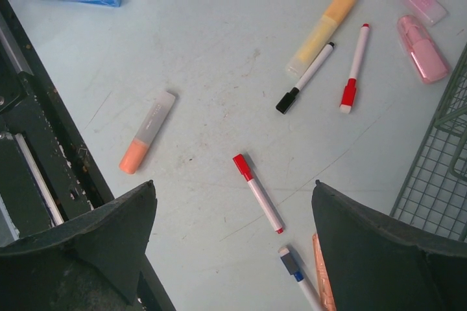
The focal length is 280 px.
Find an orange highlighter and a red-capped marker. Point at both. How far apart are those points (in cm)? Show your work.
Orange highlighter: at (139, 146), depth ≈ 36.1 cm
Red-capped marker: at (239, 159), depth ≈ 33.7 cm
Gap across the image ≈ 12.9 cm
Depth gap = 36.1 - 33.7 = 2.4 cm
Distance = √(gap across the image² + depth gap²) = √(12.9² + 2.4²) = 13.1 cm
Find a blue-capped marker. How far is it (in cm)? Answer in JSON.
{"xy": [288, 260], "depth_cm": 31.4}
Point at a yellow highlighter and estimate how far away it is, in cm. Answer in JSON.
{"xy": [334, 15], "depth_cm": 33.2}
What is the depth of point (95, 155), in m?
0.391
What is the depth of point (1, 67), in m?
0.431
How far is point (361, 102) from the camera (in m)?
0.330
